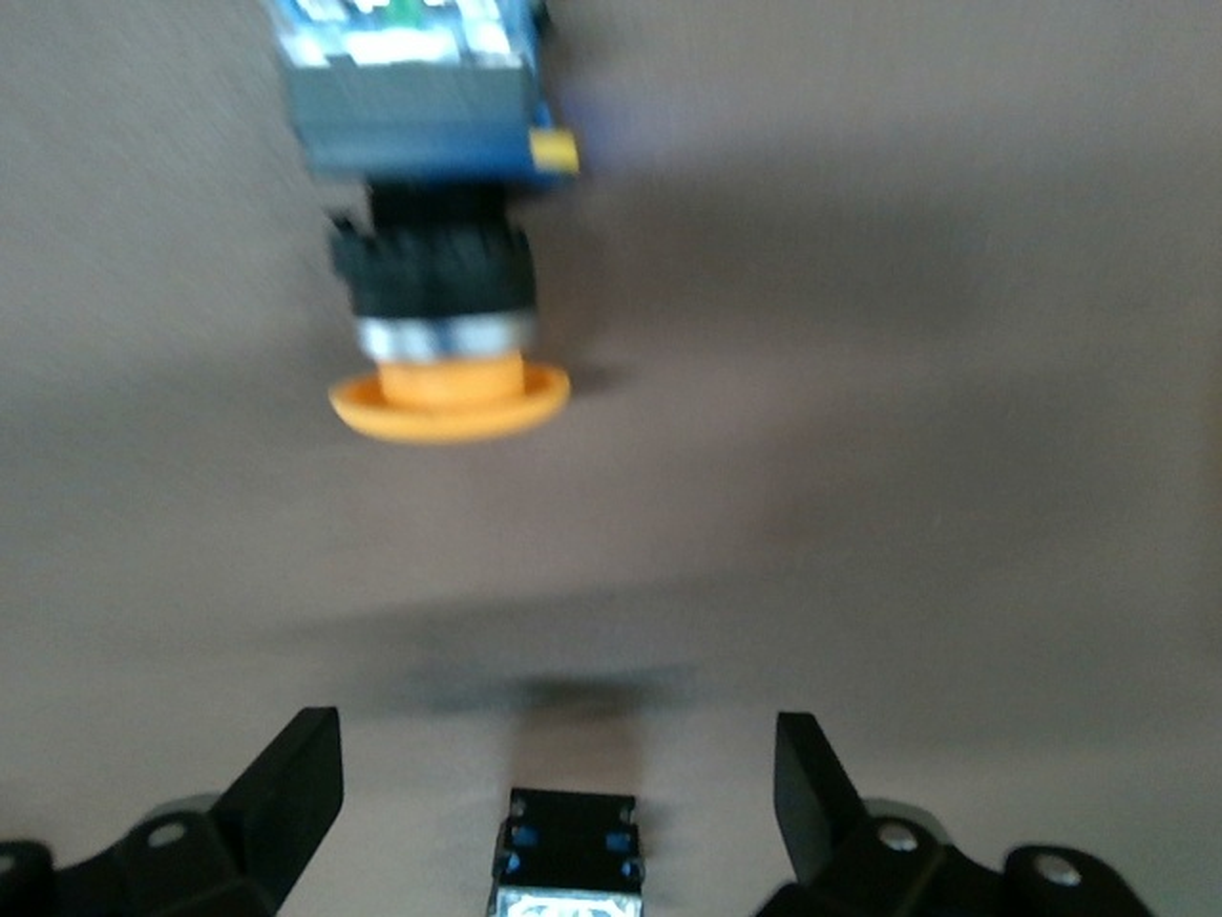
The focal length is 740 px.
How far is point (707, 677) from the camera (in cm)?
17.2
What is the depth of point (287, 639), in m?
0.166
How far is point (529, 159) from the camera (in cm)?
10.3
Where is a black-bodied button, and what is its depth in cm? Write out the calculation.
Position in the image: (568, 862)
Edge pixels: (495, 853), (640, 853)
Apparent size = 640 − 495 = 145 px
Real size ≈ 3.3 cm
Depth = focal length × real size ÷ apparent size = 740 × 3.3 ÷ 145 = 16.8 cm
